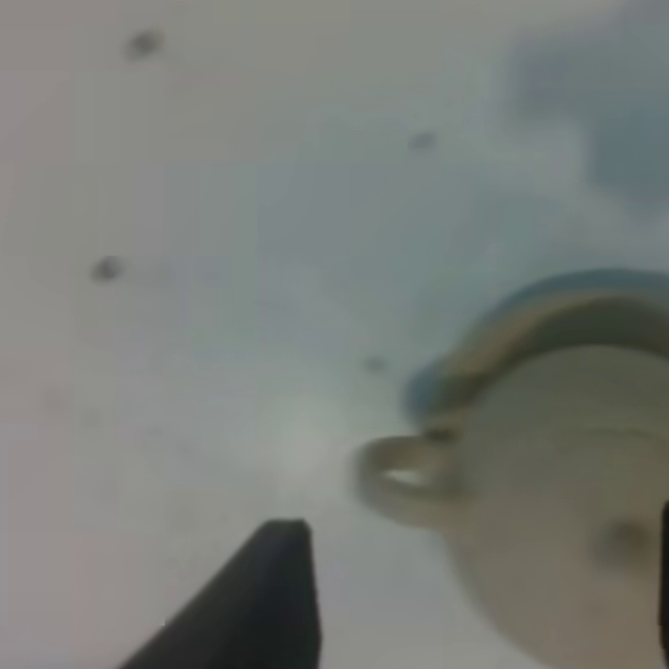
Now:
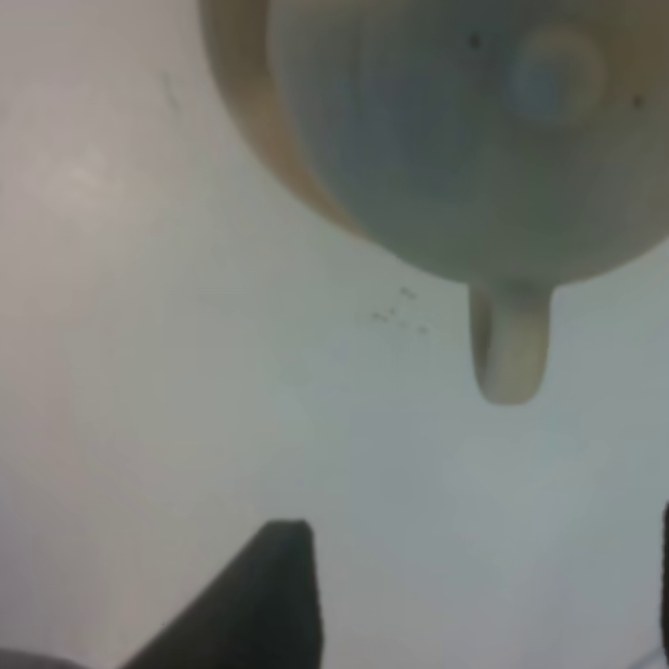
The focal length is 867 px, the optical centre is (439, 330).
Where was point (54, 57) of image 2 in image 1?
[328, 532]
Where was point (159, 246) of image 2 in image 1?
[370, 654]
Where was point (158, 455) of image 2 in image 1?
out of view
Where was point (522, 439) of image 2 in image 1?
out of view
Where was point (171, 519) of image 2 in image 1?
out of view
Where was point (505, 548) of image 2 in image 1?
out of view
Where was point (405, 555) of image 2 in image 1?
out of view
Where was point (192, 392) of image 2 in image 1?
out of view
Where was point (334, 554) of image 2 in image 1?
out of view
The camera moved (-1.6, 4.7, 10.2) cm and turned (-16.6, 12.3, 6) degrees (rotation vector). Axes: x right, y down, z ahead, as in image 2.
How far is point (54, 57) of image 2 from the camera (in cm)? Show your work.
In image 1: (328, 532)
Lens distortion: small
Without the rotation = (328, 532) rotated by (16.6, -12.3, -6) degrees = (145, 301)
Shift in y = 301 - 57 = 244 px
Pixels from centre = 301 - 330 = -29 px
Depth = (focal length × move down - pixels from centre × move ahead) / shift = (867 × 4.7 - (-29) × 10.2) / 244 = (4074.9 - (-295.8)) / 244 = 4370.7 / 244 = 17.9 cm
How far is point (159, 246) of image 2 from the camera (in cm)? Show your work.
In image 1: (370, 654)
Lens distortion: small
Without the rotation = (370, 654) rotated by (16.6, -12.3, -6) degrees = (207, 410)
Shift in y = 410 - 246 = 164 px
Pixels from centre = 410 - 330 = 80 px
Depth = (focal length × move down - pixels from centre × move ahead) / shift = (867 × 4.7 - 80 × 10.2) / 164 = (4074.9 - 816) / 164 = 3258.9 / 164 = 19.9 cm
